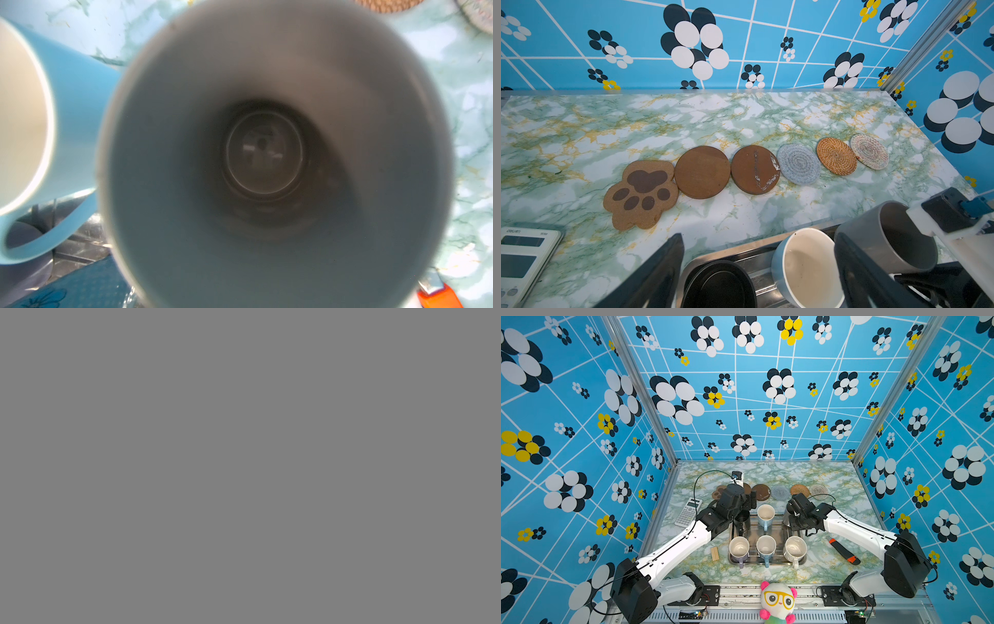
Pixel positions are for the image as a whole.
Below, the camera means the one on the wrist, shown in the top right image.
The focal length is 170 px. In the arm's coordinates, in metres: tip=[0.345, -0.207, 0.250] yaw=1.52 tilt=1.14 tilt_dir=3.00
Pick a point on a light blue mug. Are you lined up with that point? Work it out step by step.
Light blue mug: at (804, 266)
Where the gripper would land if lowered vertically: (734, 267)
Gap right in the image ≈ 0.122 m
Gap up in the image ≈ 0.007 m
Image right, in the arm's axes = (cos(yaw), sin(yaw)) = (cos(1.52), sin(1.52)) = (0.051, 0.999)
Image up, in the arm's axes = (-sin(yaw), cos(yaw)) = (-0.999, 0.051)
Move = gap right × image right + gap up × image up = 0.122 × (0.051, 0.999) + 0.007 × (-0.999, 0.051) = (-0.001, 0.122) m
Goal = tip + move = (0.345, -0.207) + (-0.001, 0.122) = (0.344, -0.085) m
Distance to move = √((-0.001)² + 0.122²) = 0.122 m
Lined up (within 0.02 m)? 0.122 ≥ 0.02, so no
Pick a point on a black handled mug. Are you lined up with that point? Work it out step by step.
Black handled mug: at (718, 285)
Where the gripper would land if lowered vertically: (734, 267)
Gap right in the image ≈ -0.015 m
Gap up in the image ≈ -0.015 m
Image right, in the arm's axes = (cos(yaw), sin(yaw)) = (cos(1.52), sin(1.52)) = (0.051, 0.999)
Image up, in the arm's axes = (-sin(yaw), cos(yaw)) = (-0.999, 0.051)
Move = gap right × image right + gap up × image up = -0.015 × (0.051, 0.999) + (-0.015) × (-0.999, 0.051) = (0.014, -0.016) m
Goal = tip + move = (0.345, -0.207) + (0.014, -0.016) = (0.359, -0.223) m
Distance to move = √(0.014² + (-0.016)²) = 0.021 m
Lined up (within 0.02 m)? 0.021 ≥ 0.02, so no
